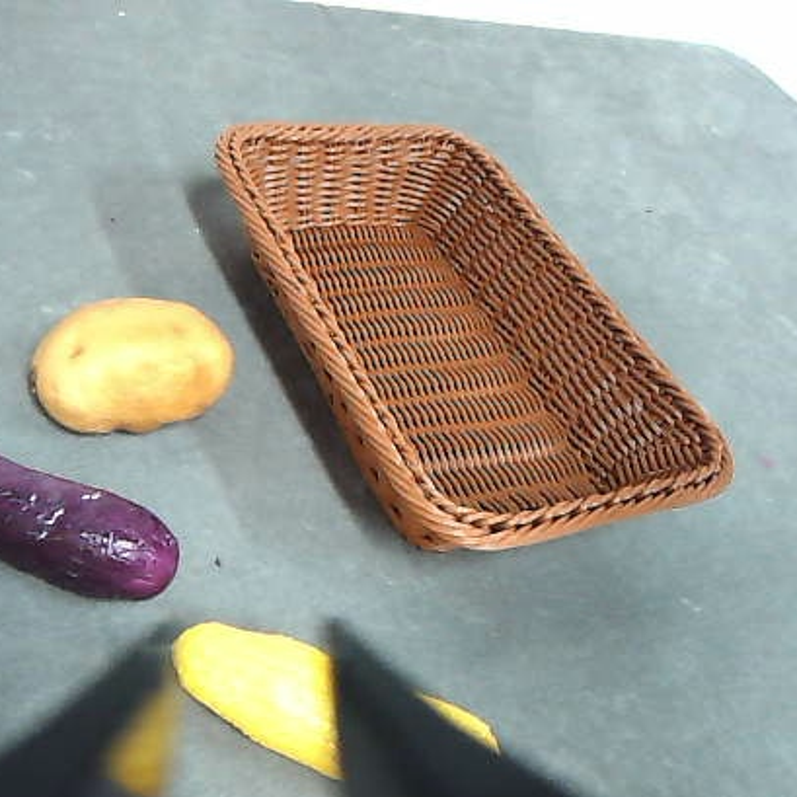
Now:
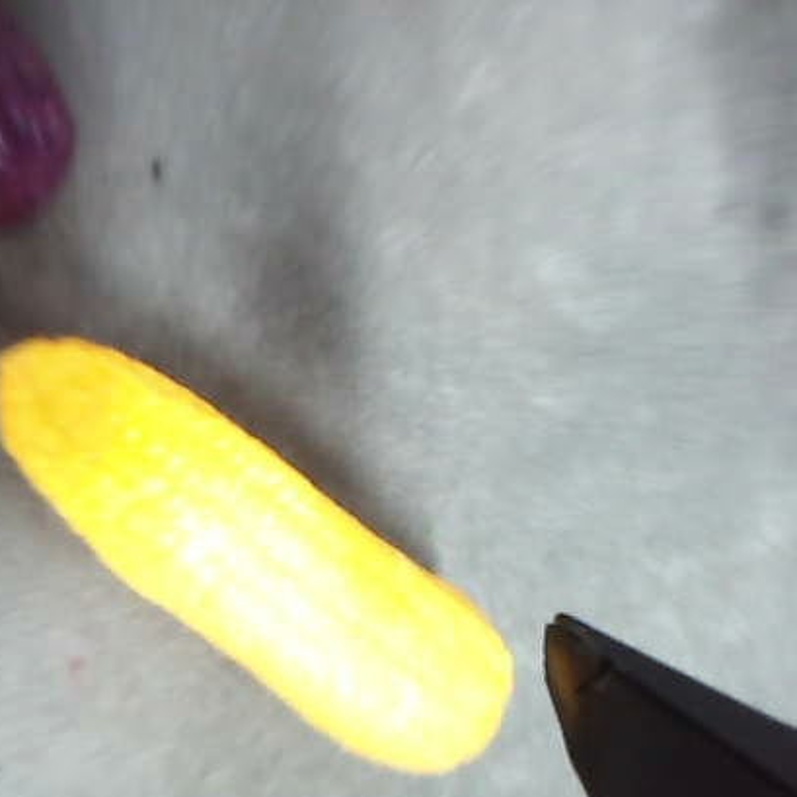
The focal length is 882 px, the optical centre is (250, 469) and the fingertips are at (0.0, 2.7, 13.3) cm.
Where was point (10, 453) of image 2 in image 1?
[187, 683]
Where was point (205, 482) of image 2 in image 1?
[276, 661]
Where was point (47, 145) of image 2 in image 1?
[170, 548]
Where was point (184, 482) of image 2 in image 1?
[266, 664]
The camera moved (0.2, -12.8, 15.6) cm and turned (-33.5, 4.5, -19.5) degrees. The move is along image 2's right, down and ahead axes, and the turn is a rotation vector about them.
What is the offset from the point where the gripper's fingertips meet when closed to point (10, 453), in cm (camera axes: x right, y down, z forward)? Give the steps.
Match in image 1: (187, 683)
Lens distortion: small
With the camera's turn undone = (187, 683) rotated by (33.5, -4.5, 19.5) degrees = (133, 111)
Shift in y = 111 − 453 = -342 px
Pixels from centre = 111 − 469 = -358 px
Depth = (focal length × move down − pixels from centre × move ahead) / shift = (882 × (-12.8) − (-358) × 15.6) / (-342) = (-11289.6 − (-5584.8)) / (-342) = -5704.8 / (-342) = 16.7 cm
Right of the camera = (x − centre x) × depth / focal length = (10 − 250) × 16.7 / 882 = -4.5 cm
Down from the camera = (y − centre y) × depth / focal length = (453 − 469) × 16.7 / 882 = -0.3 cm
Offset = (right, down, depth) − fingertips = (-4.5, -0.3, 16.7) − (0.0, 2.7, 13.3) = (-4.5, -3.0, 3.4) cm
Between the fingers? no
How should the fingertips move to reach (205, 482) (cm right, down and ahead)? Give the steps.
Match in image 1: (276, 661)
Lens distortion: small
With the camera's turn undone = (276, 661) rotated by (33.5, -4.5, 19.5) degrees = (229, 122)
Shift in y = 122 − 482 = -360 px
Pixels from centre = 122 − 469 = -347 px
Depth = (focal length × move down − pixels from centre × move ahead) / shift = (882 × (-12.8) − (-347) × 15.6) / (-360) = (-11289.6 − (-5413.2)) / (-360) = -5876.4 / (-360) = 16.3 cm
Right of the camera = (x − centre x) × depth / focal length = (205 − 250) × 16.3 / 882 = -0.8 cm
Down from the camera = (y − centre y) × depth / focal length = (482 − 469) × 16.3 / 882 = 0.2 cm
Offset = (right, down, depth) − fingertips = (-0.8, 0.2, 16.3) − (0.0, 2.7, 13.3) = (-0.8, -2.5, 3.0) cm
Between the fingers? no
